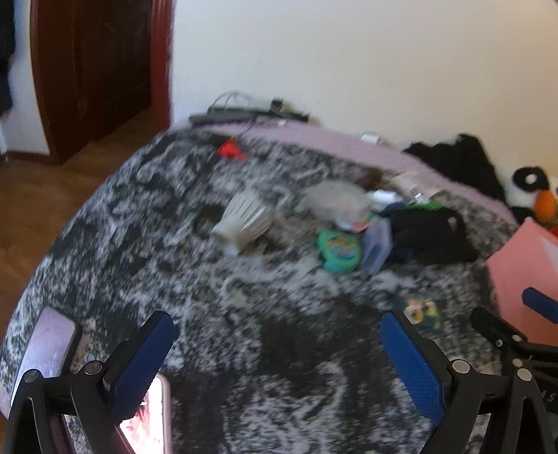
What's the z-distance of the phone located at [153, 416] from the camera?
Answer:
0.144 m
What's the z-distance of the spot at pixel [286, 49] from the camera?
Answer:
0.530 m
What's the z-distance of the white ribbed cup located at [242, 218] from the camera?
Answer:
0.268 m
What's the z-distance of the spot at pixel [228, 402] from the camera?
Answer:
0.176 m
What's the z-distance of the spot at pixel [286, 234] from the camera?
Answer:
0.332 m
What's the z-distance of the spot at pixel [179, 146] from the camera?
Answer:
0.456 m
